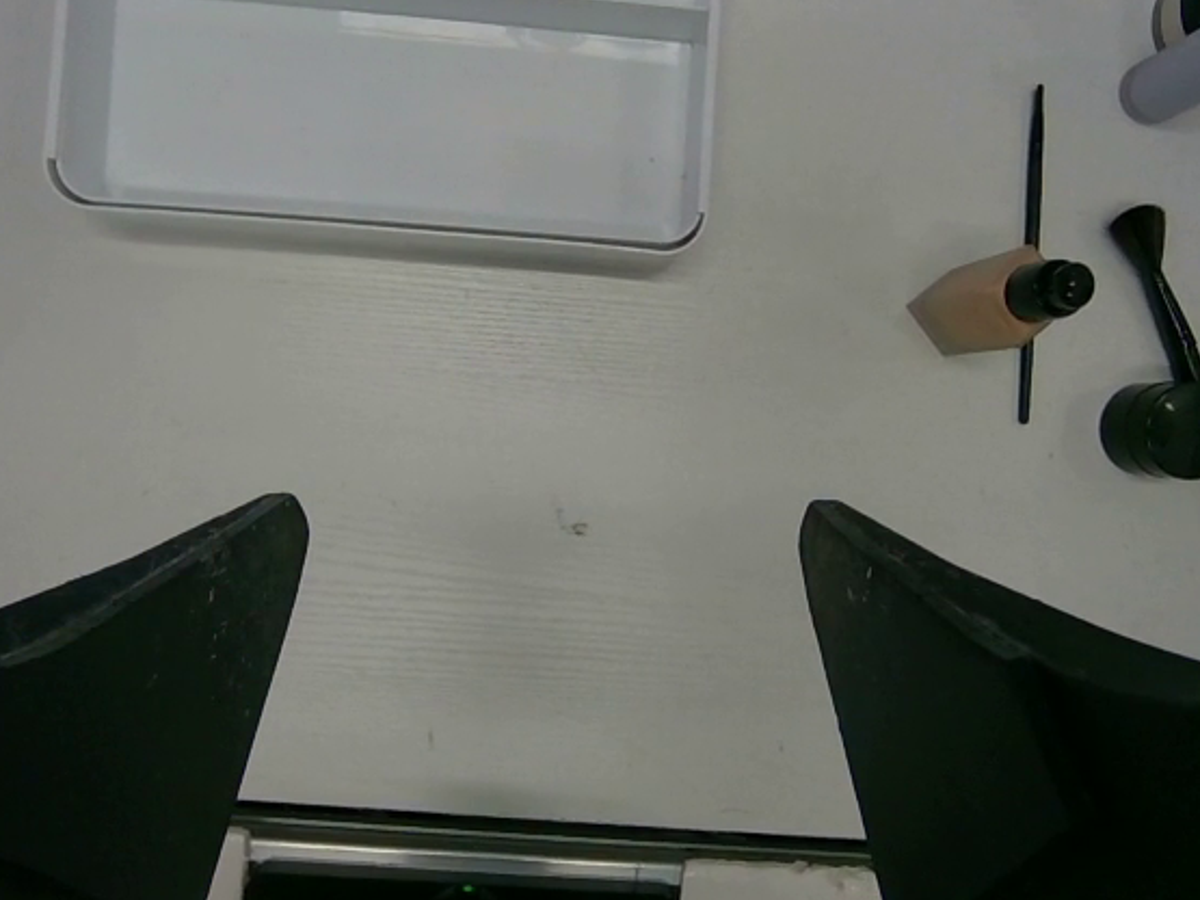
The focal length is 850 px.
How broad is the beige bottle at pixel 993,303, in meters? 0.039
